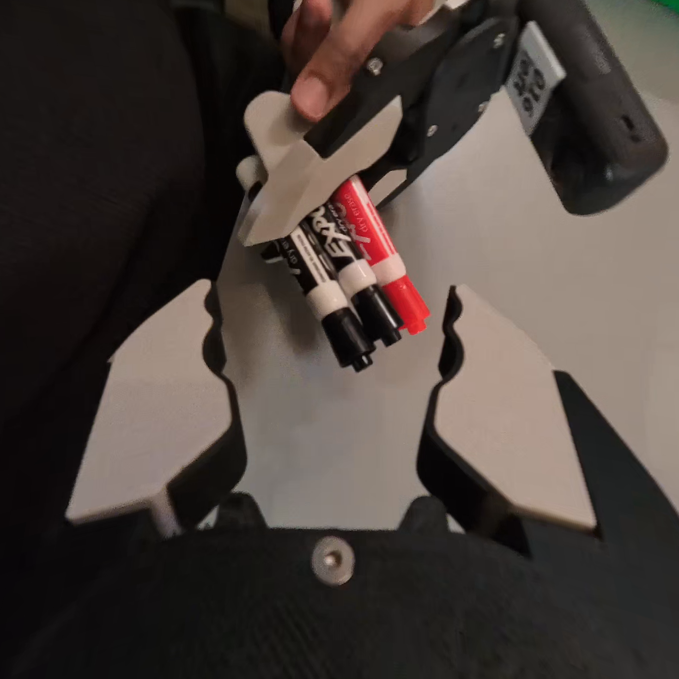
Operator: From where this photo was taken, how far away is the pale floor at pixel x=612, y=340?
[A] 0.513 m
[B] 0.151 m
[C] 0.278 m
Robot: C
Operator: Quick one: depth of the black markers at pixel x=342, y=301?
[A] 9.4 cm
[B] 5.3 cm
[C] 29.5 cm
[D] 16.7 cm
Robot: D
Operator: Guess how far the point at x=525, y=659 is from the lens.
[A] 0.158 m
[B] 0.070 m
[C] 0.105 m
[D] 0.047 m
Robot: D
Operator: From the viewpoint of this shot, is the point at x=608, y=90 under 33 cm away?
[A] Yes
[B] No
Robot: A
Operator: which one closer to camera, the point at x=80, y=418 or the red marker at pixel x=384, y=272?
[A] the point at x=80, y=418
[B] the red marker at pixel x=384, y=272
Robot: A
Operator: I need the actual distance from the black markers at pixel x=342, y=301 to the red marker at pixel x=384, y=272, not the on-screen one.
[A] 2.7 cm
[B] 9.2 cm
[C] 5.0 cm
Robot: A
